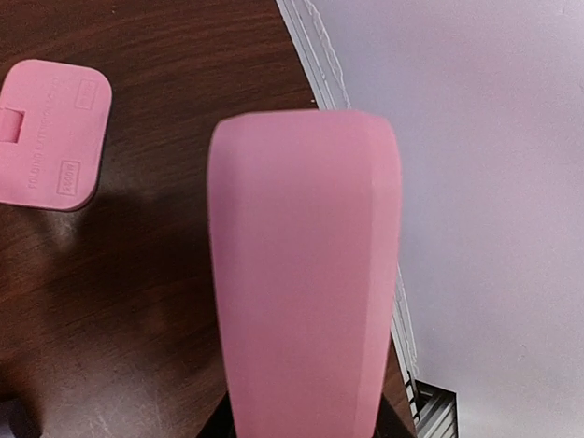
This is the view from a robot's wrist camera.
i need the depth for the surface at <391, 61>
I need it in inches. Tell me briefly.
The depth of the surface at <391, 61> is 7.9 in.
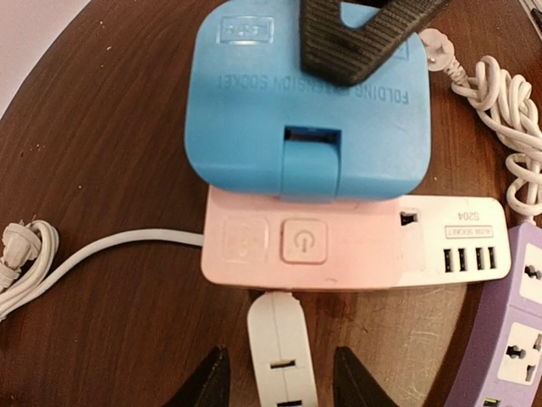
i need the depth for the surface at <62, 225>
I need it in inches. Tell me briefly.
The depth of the surface at <62, 225> is 7.4 in.
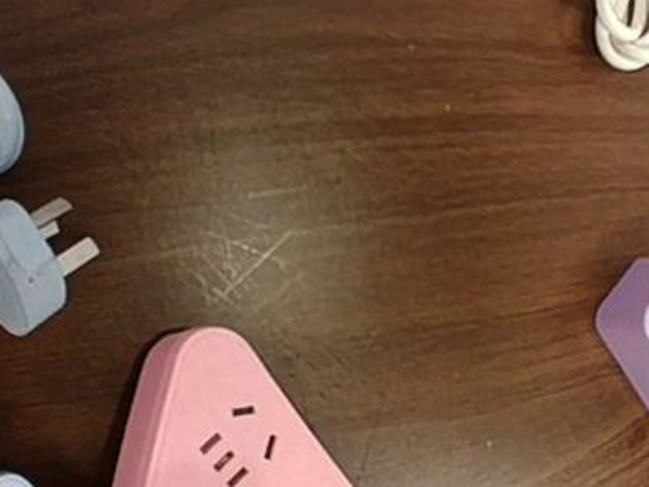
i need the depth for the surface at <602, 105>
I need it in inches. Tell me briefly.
The depth of the surface at <602, 105> is 10.7 in.
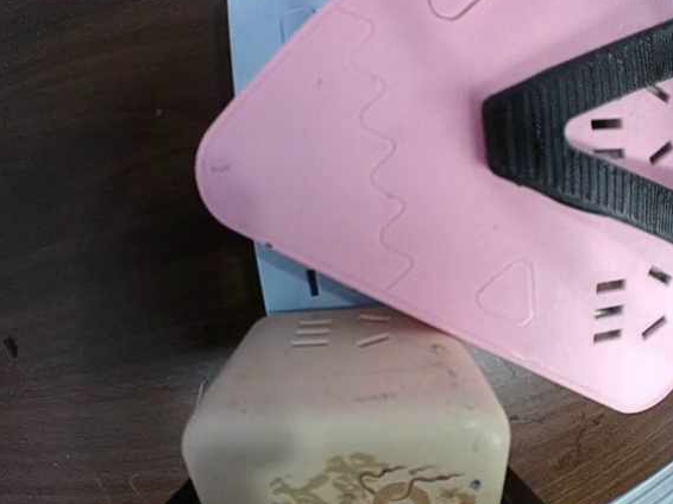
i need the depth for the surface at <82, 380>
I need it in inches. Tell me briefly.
The depth of the surface at <82, 380> is 5.5 in.
